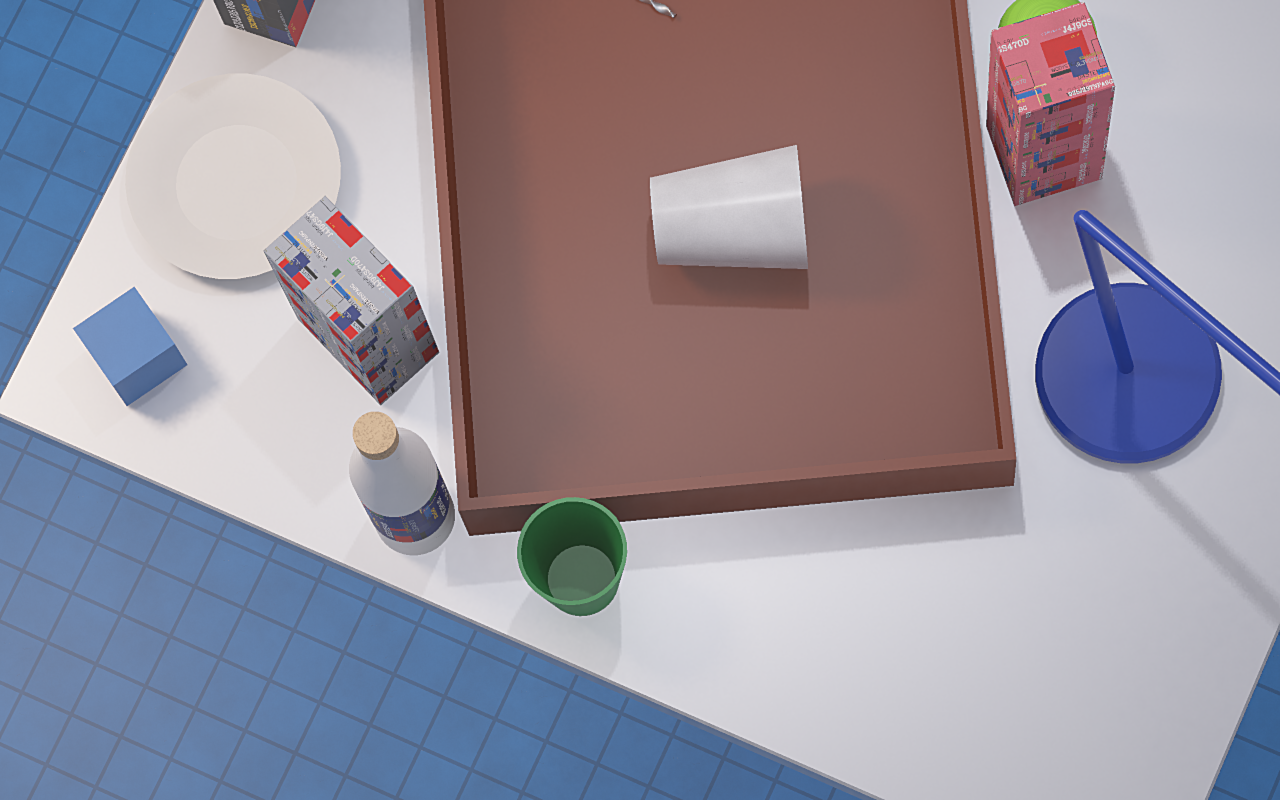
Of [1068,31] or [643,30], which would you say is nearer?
[1068,31]

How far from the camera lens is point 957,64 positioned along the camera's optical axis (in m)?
3.001

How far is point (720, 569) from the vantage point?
114.81 inches

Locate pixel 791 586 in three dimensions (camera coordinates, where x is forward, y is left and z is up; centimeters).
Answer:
(290.9, -11.0, -13.6)

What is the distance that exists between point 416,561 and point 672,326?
0.844 feet

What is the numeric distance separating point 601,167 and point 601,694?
0.850 metres

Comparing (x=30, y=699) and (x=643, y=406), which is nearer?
(x=643, y=406)

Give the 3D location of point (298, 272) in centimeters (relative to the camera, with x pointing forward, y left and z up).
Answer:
(282.4, 24.1, 9.0)

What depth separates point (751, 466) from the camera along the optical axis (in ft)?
9.622

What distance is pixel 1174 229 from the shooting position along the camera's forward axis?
2.964 metres

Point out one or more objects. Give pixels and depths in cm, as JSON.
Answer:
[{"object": "block", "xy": [130, 346], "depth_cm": 293.5}, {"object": "box", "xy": [1049, 103], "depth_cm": 278.7}]

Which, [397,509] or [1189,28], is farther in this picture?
[1189,28]

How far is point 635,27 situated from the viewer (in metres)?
3.033

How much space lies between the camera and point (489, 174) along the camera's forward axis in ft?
9.869

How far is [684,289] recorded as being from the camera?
297.3cm

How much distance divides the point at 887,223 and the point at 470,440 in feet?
1.154

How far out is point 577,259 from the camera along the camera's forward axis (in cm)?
298.5

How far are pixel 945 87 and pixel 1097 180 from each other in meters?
0.134
